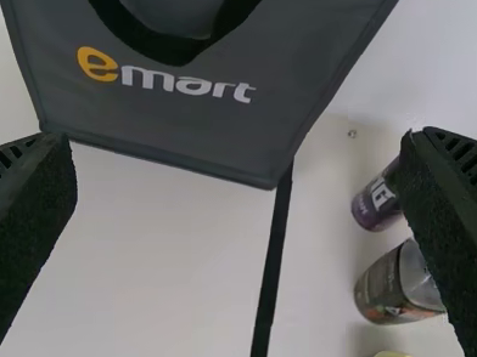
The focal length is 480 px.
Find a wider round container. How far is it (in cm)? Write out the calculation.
Pixel: (394, 285)
Edges: (379, 258), (408, 322)
Size in pixels = sqrt((408 - 379)^2 + (322 - 258)^2) = 70 px
Actual size ≈ 6.8 cm
Distance from the camera = focal length * actual size / size in pixels = 480 * 6.8 / 70 = 46.6 cm
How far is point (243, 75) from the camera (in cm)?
39.8
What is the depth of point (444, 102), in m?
0.63
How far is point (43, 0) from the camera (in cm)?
35.7
